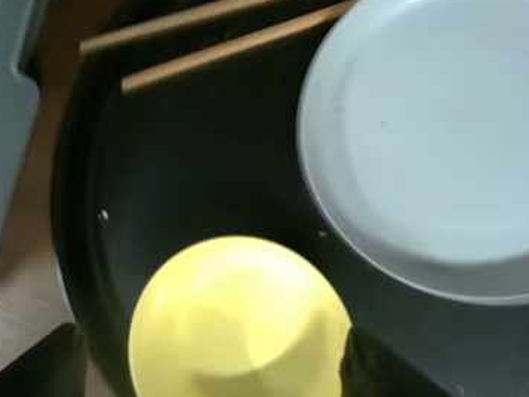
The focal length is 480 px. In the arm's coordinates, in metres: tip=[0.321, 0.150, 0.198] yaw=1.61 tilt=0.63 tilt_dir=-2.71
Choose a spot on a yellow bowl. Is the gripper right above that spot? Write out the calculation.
Yellow bowl: at (239, 329)
Where the gripper would land: (300, 281)
Gap right in the image ≈ -0.037 m
Gap up in the image ≈ -0.029 m
Image right, in the arm's axes = (cos(yaw), sin(yaw)) = (cos(1.61), sin(1.61)) = (-0.039, 0.999)
Image up, in the arm's axes = (-sin(yaw), cos(yaw)) = (-0.999, -0.039)
Move = gap right × image right + gap up × image up = -0.037 × (-0.039, 0.999) + (-0.029) × (-0.999, -0.039) = (0.030, -0.036) m
Target = tip + move = (0.321, 0.150) + (0.030, -0.036) = (0.351, 0.114) m
Length of the move = √(0.030² + (-0.036)²) = 0.047 m
Lined up (within 0.02 m)? 0.047 ≥ 0.02, so no
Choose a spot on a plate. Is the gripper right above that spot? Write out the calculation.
Plate: at (492, 137)
Where the gripper would land: (300, 281)
Gap right in the image ≈ 0.106 m
Gap up in the image ≈ 0.080 m
Image right, in the arm's axes = (cos(yaw), sin(yaw)) = (cos(1.61), sin(1.61)) = (-0.039, 0.999)
Image up, in the arm's axes = (-sin(yaw), cos(yaw)) = (-0.999, -0.039)
Move = gap right × image right + gap up × image up = 0.106 × (-0.039, 0.999) + 0.080 × (-0.999, -0.039) = (-0.084, 0.103) m
Target = tip + move = (0.321, 0.150) + (-0.084, 0.103) = (0.237, 0.253) m
Length of the move = √((-0.084)² + 0.103²) = 0.133 m
Lined up (within 0.02 m)? 0.133 ≥ 0.02, so no
